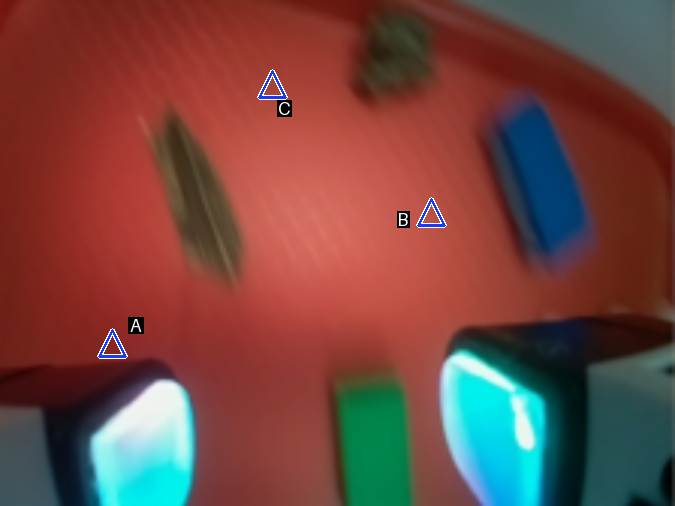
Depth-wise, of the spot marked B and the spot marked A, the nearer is the spot marked A.
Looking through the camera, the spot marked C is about 14.7cm away.
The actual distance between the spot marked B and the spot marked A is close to 14.6cm.
